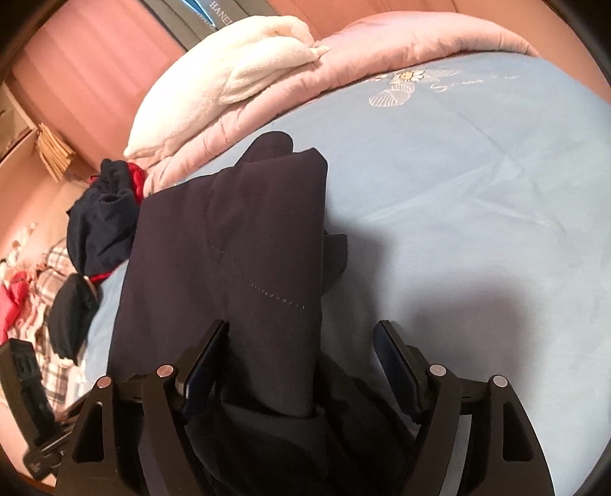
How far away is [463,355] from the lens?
0.313 ft

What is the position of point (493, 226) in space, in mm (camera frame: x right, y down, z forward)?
(121, -23, 116)

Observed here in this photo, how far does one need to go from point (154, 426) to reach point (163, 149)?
616 millimetres

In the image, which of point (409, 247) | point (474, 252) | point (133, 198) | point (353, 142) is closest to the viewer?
point (474, 252)

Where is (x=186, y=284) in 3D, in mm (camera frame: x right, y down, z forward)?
(-89, 16, 162)

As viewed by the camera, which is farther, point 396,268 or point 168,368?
point 396,268

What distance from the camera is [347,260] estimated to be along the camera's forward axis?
161 mm

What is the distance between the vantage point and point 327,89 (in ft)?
1.184

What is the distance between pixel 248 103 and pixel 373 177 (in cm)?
35.6

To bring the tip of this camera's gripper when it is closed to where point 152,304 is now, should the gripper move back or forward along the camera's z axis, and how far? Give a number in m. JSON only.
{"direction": "forward", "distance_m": 0.047}

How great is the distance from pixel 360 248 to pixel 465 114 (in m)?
0.198

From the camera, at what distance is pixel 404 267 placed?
13.8 centimetres

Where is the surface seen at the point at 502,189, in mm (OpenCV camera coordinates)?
(143, -53, 121)

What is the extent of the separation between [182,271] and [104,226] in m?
0.473

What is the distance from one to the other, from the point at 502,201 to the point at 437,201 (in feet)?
0.167

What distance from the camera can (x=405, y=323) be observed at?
4.77 inches

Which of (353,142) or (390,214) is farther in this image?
(353,142)

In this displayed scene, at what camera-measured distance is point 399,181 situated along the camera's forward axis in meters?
0.174

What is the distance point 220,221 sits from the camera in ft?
0.517

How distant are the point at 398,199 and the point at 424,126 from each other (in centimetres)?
10.9

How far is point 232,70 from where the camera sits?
0.321 metres

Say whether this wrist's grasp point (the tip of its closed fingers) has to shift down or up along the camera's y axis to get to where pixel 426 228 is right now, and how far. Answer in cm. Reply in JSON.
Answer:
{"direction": "up", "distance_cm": 5.9}

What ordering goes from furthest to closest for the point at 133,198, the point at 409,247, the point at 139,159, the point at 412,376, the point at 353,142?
the point at 139,159, the point at 133,198, the point at 353,142, the point at 409,247, the point at 412,376

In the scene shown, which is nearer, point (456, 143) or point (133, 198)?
point (456, 143)

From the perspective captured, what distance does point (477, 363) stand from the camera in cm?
8.9

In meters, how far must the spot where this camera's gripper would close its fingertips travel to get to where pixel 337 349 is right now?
0.024

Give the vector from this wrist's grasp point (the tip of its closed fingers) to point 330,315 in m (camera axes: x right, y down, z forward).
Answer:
(0.015, -0.003, 0.018)
